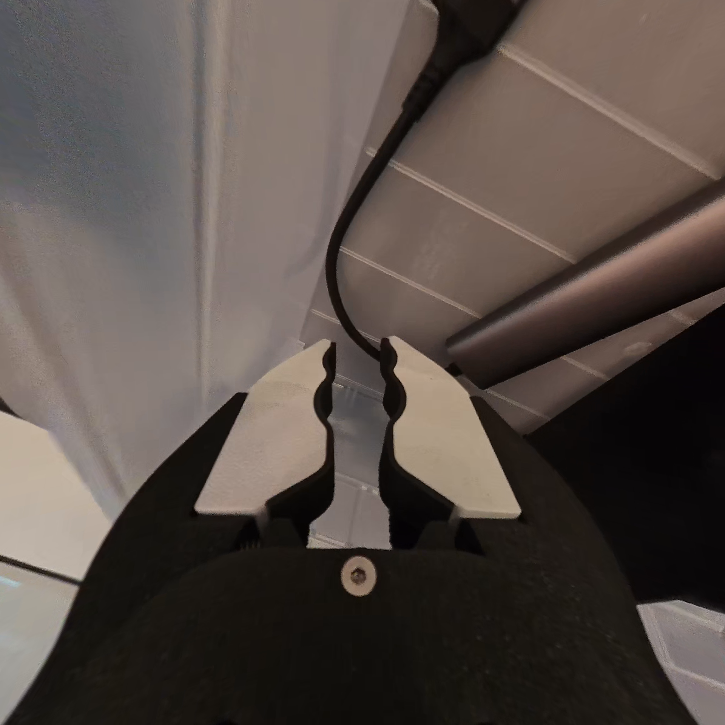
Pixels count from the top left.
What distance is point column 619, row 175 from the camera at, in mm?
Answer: 91 millimetres
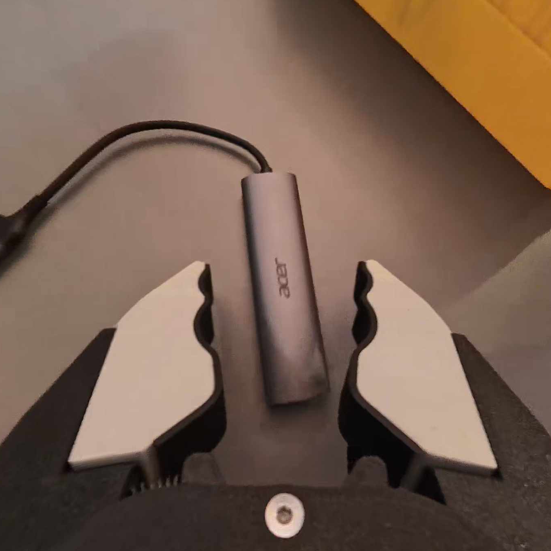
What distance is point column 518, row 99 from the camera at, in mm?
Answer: 166 millimetres
